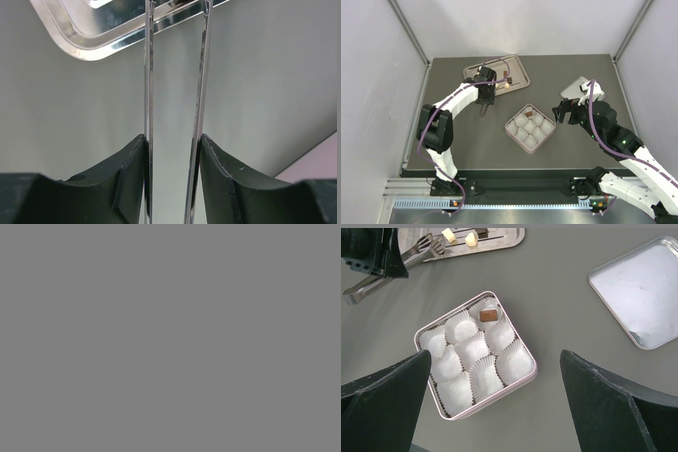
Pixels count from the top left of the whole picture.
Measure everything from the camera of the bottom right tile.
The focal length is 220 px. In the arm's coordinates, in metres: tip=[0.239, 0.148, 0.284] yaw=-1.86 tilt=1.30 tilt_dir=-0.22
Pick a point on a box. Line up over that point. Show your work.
Box: pixel (461, 414)
Going straight down, the gripper lands at: (529, 395)
Gap right in the picture ≈ -0.106 m
Gap up in the picture ≈ -0.034 m
Picture right, in the arm's axes = (cos(yaw), sin(yaw)) = (cos(-1.86), sin(-1.86)) = (-0.285, -0.958)
Picture up, in the arm's axes = (-sin(yaw), cos(yaw)) = (0.958, -0.285)
Move = gap right × picture right + gap up × picture up = -0.106 × (-0.285, -0.958) + (-0.034) × (0.958, -0.285) = (-0.002, 0.111) m
New position = tip + move = (0.239, 0.148) + (-0.002, 0.111) = (0.237, 0.259) m
Length of the move = √((-0.002)² + 0.111²) = 0.111 m
Lined up to begin with (within 0.02 m)? 0.111 ≥ 0.02, so no
